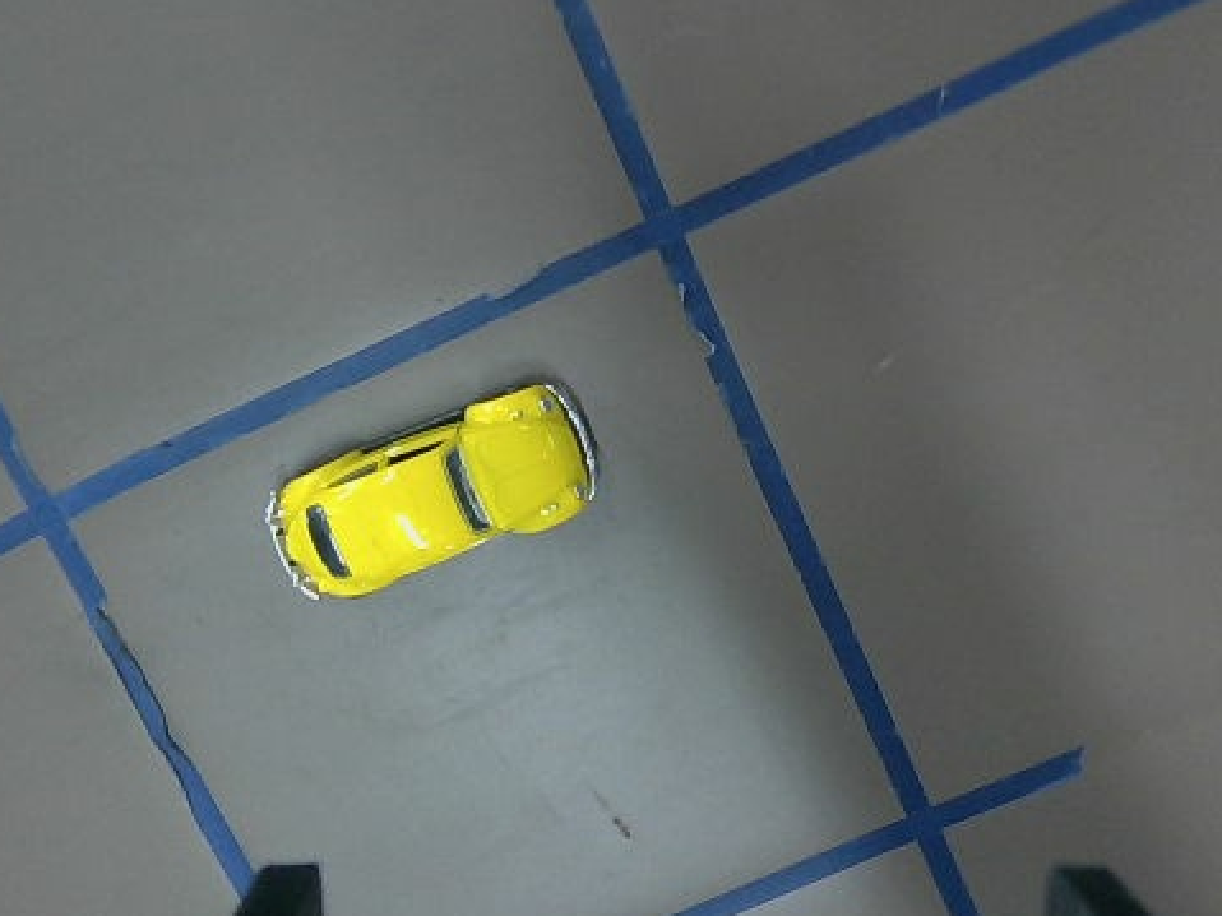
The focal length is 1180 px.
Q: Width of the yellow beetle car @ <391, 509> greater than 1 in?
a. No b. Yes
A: b
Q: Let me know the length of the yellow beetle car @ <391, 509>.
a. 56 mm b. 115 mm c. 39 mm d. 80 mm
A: b
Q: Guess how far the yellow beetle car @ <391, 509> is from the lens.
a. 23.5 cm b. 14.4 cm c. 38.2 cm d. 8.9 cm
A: c
